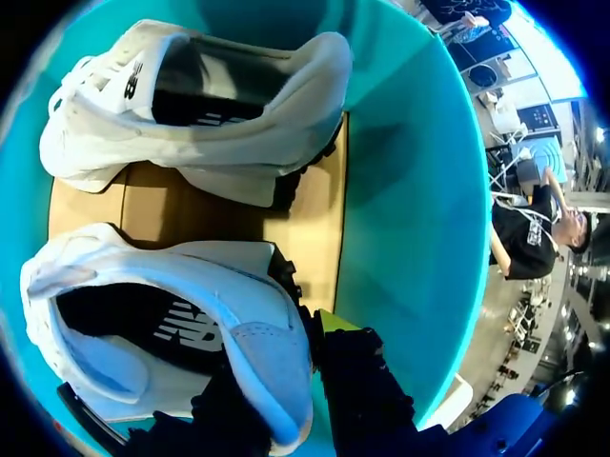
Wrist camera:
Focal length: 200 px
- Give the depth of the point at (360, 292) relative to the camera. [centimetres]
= 15.2
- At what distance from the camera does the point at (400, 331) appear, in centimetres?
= 10.4
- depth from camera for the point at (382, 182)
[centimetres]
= 13.7
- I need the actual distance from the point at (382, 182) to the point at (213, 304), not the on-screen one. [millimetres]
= 133
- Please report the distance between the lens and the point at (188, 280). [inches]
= 2.9
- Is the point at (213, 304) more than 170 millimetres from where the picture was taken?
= No
